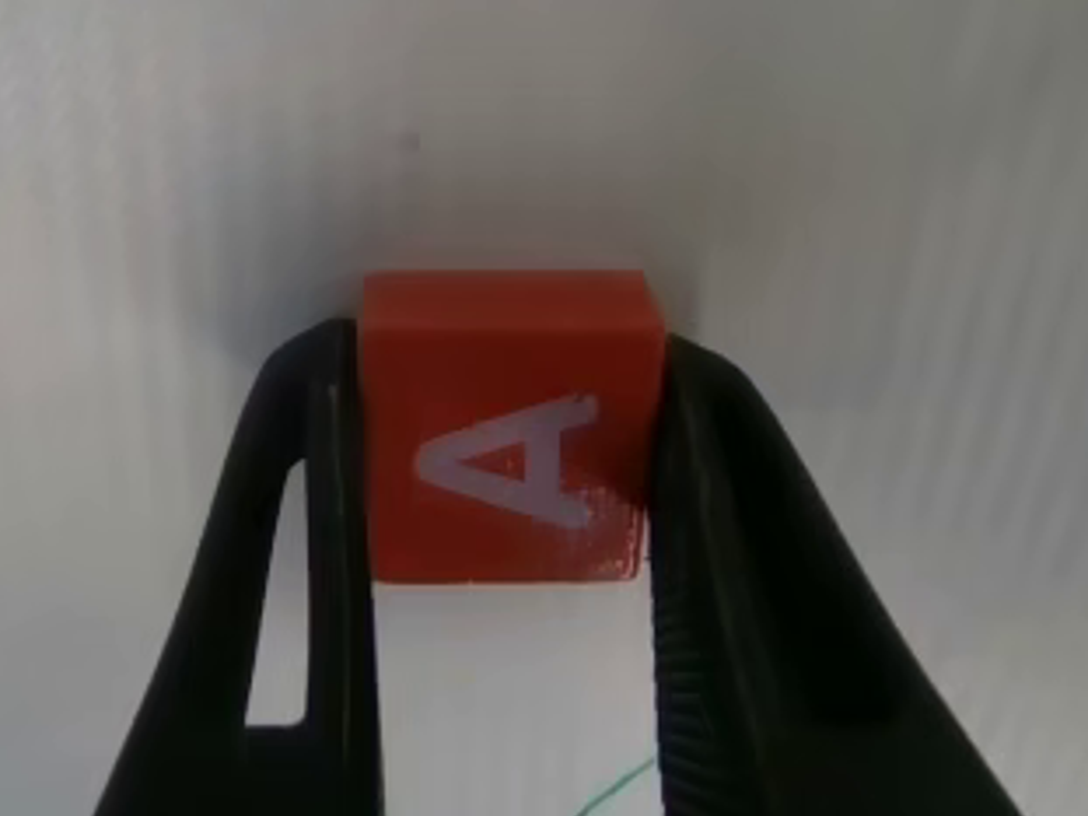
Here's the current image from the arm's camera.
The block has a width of 27 mm.
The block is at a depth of 109 mm.
